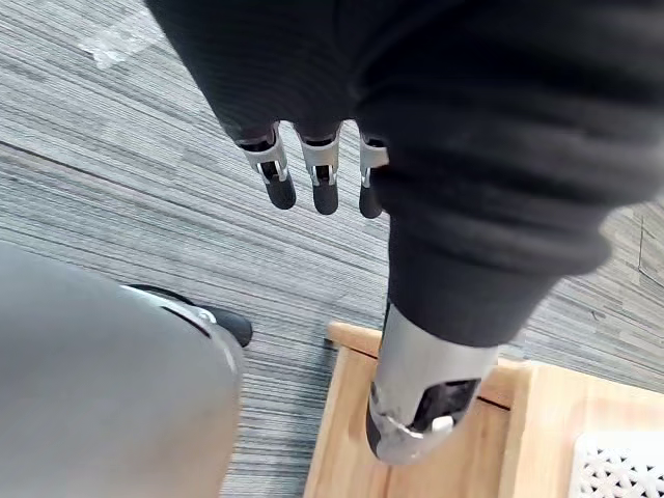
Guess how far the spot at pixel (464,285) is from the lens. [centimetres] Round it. 6
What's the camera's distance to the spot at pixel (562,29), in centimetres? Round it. 4
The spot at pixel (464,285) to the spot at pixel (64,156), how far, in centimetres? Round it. 63
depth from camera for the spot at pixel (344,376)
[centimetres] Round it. 55
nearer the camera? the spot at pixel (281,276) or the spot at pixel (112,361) spot at pixel (112,361)
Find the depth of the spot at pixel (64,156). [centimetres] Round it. 47
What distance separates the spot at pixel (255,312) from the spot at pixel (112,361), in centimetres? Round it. 45
